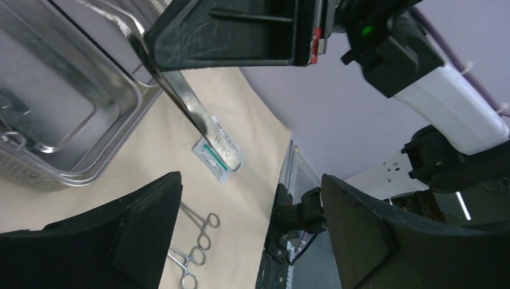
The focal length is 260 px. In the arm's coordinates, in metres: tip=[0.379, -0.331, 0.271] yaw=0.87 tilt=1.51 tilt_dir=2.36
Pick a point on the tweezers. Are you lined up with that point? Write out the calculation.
Tweezers: at (186, 99)
Spot straight below the gripper: (71, 243)
Gap right in the image: about -0.051 m (as if seen from straight overhead; perspective puts the point's pixel right of the landing spot)
Gap up in the image: about 0.022 m
Image right, in the arm's axes = (cos(yaw), sin(yaw)) = (cos(0.87), sin(0.87)) = (0.645, 0.764)
Image up, in the arm's axes = (-sin(yaw), cos(yaw)) = (-0.764, 0.645)
Move = gap right * image right + gap up * image up = -0.051 * (0.645, 0.764) + 0.022 * (-0.764, 0.645) = (-0.050, -0.025) m
New position = tip + move = (0.379, -0.331) + (-0.050, -0.025) = (0.329, -0.356) m
Distance to move = sqrt((-0.050)^2 + (-0.025)^2) = 0.056 m
Lined up (within 0.02 m)? 0.056 >= 0.02, so no
